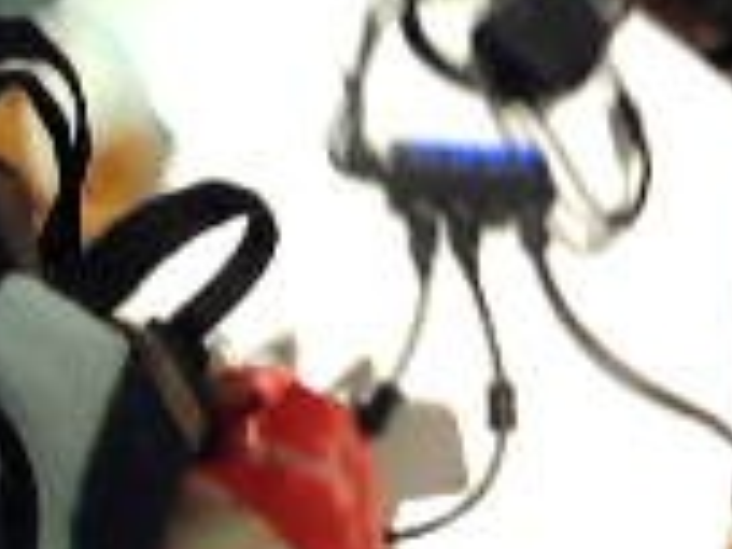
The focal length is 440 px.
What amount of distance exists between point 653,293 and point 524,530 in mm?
167

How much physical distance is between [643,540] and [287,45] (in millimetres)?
382

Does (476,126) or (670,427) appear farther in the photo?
(476,126)

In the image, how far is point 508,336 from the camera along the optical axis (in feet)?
0.744

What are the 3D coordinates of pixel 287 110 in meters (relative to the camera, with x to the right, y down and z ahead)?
(-0.057, -0.099, 0.279)

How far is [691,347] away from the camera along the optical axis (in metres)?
0.220

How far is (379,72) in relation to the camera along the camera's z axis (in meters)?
0.288

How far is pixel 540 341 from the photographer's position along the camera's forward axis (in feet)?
0.737

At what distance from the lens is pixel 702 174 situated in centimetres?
26.2

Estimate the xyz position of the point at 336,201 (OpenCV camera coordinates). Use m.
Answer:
(-0.018, -0.039, 0.255)

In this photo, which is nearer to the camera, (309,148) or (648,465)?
(648,465)

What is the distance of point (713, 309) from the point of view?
0.743ft

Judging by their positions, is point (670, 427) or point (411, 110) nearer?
point (670, 427)

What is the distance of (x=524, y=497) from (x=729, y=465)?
12.8 cm

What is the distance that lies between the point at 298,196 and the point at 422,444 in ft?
0.477

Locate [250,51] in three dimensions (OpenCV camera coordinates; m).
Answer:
(-0.099, -0.148, 0.301)

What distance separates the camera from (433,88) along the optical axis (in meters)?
0.284

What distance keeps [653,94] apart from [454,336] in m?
0.272

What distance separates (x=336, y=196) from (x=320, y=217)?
15mm

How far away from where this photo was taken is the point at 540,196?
224 millimetres

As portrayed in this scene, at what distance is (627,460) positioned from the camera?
19.8cm
